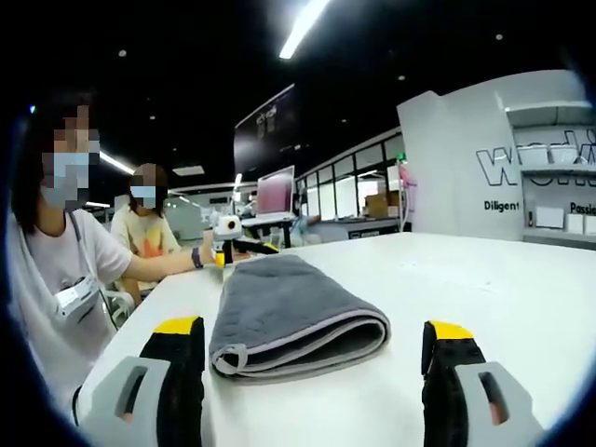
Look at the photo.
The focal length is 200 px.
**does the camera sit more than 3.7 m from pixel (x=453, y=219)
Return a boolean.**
False

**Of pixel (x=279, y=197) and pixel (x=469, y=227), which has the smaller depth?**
Pixel (x=279, y=197)

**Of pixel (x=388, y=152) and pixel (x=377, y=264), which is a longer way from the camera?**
Pixel (x=388, y=152)

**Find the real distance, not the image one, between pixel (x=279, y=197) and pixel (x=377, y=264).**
About 0.60 m

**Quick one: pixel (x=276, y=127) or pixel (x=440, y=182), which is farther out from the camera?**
Pixel (x=440, y=182)

